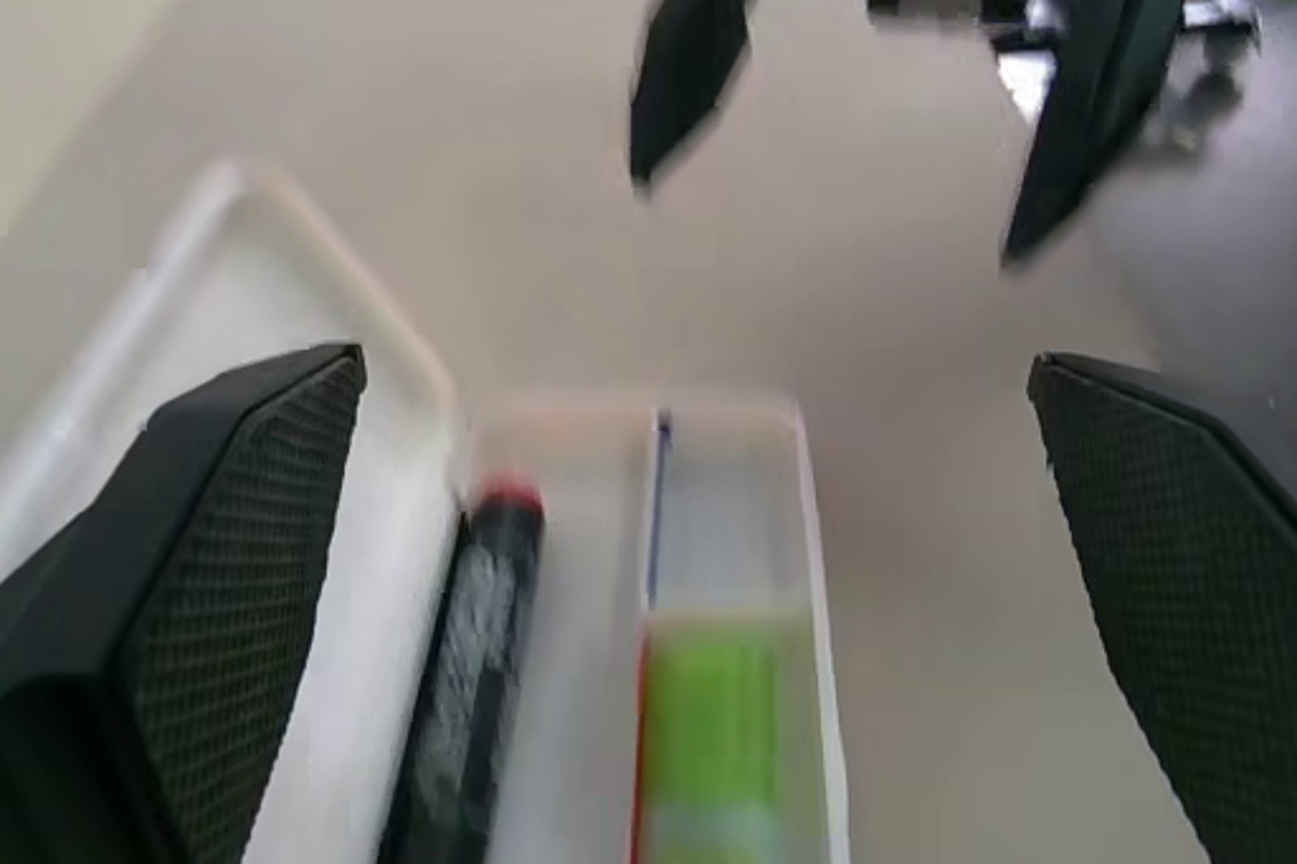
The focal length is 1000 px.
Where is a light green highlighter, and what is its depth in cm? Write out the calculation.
Location: (715, 839)
Edge pixels: (647, 768), (778, 768)
Size in pixels = 778 - 647 = 131 px
Real size ~ 2.6 cm
Depth = focal length * real size / size in pixels = 1000 * 2.6 / 131 = 19.8 cm
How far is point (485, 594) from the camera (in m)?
0.22
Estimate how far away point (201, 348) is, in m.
0.19
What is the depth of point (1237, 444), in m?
0.07
